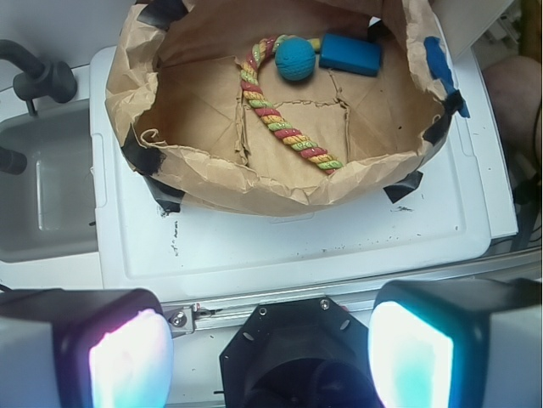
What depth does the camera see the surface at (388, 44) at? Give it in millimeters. Roughly 273 mm.
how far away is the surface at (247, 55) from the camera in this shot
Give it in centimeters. The surface at (247, 55) sits about 28.9 cm away.
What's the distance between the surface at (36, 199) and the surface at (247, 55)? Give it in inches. Roughly 13.3 in.
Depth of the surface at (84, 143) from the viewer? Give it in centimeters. I'd estimate 35.9 cm.
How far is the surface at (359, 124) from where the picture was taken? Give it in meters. I'd estimate 0.281 m.
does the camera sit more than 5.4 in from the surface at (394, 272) Yes
